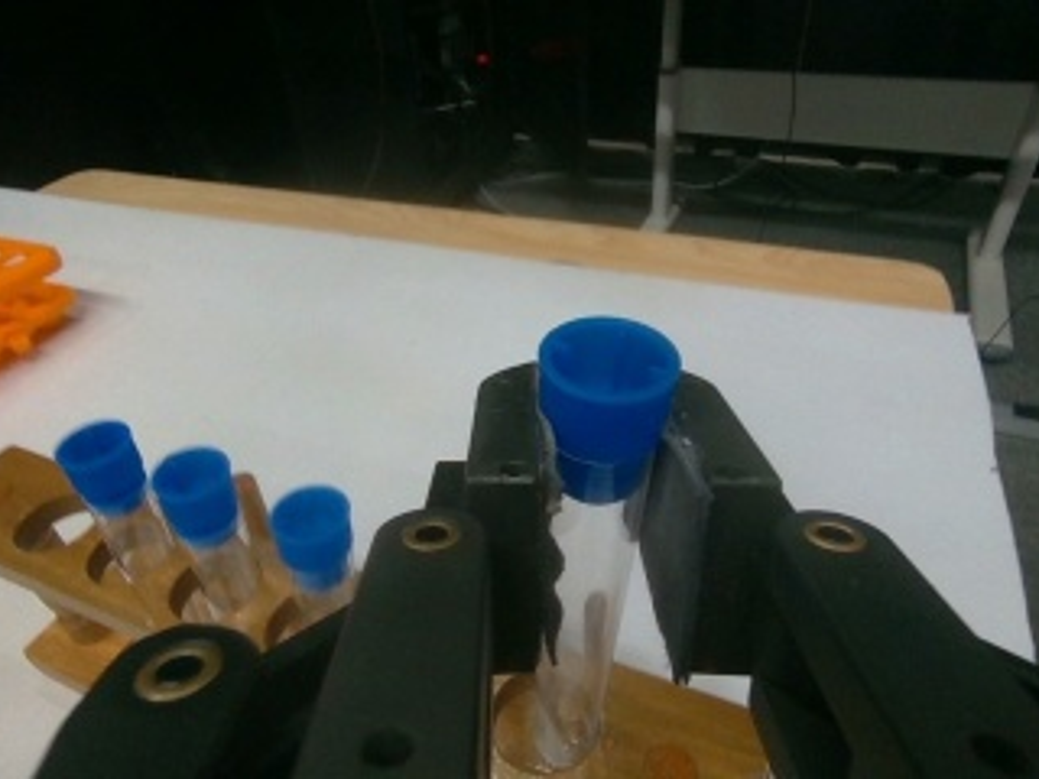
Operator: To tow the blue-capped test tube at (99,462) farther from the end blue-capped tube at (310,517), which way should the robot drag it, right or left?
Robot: Left
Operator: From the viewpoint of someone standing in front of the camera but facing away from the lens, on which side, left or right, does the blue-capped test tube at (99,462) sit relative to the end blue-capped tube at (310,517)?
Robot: Left
